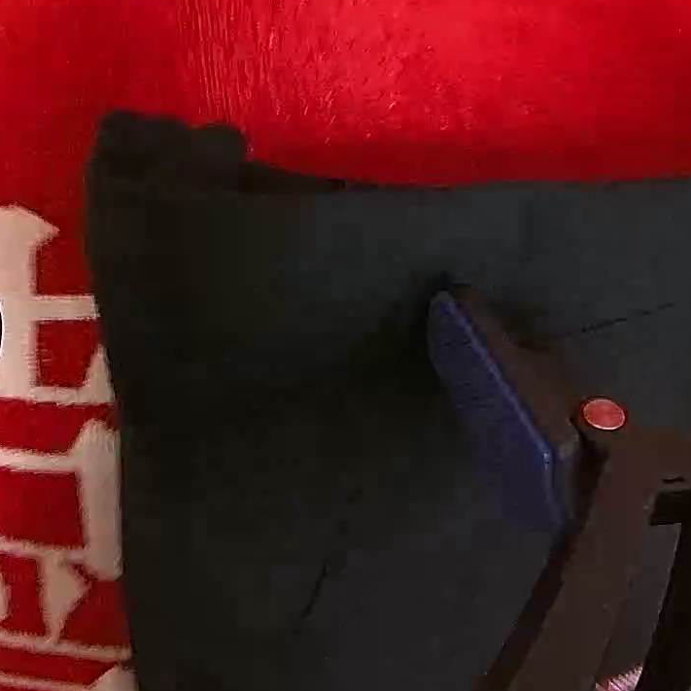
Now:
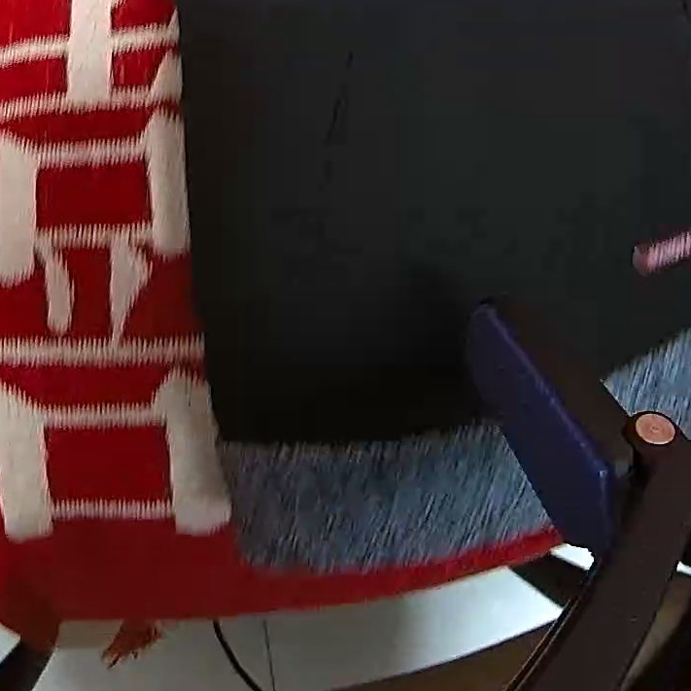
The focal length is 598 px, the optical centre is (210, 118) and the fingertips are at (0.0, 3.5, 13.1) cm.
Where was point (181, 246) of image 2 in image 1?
[122, 573]
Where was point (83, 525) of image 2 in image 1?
out of view
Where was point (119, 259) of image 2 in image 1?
[52, 573]
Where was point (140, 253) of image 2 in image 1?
[74, 571]
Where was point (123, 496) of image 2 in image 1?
out of view
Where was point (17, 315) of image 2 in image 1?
out of view
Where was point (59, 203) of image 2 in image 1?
out of view
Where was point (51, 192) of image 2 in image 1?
out of view
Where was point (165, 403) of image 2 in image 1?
[106, 687]
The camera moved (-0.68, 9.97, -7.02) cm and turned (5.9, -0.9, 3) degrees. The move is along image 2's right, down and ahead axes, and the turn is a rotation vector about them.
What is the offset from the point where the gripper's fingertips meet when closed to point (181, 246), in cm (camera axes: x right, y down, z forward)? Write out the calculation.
In image 1: (122, 573)
Lens distortion: too large to triangulate
Depth by eye ≈ 18.8 cm
Right of the camera = (x - centre x) * depth / focal length = (181 - 210) * 18.8 / 598 = -0.9 cm
Down from the camera = (y - centre y) * depth / focal length = (246 - 118) * 18.8 / 598 = 4.0 cm
Offset = (right, down, depth) - fingertips = (-0.9, 4.0, 18.8) - (0.0, 3.5, 13.1) = (-0.9, 0.5, 5.7) cm
Would the fingertips close on that exact spot? no
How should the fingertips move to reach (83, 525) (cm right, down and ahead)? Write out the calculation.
In image 1: out of view, so can't triangulate
Depth by eye ≈ 15.5 cm
Right of the camera ≈ -4.1 cm
Down from the camera ≈ 12.9 cm
Offset = (right, down, depth) - fingertips = (-4.1, 12.9, 15.5) - (0.0, 3.5, 13.1) = (-4.1, 9.4, 2.4) cm
Would the fingertips close on that exact spot? no
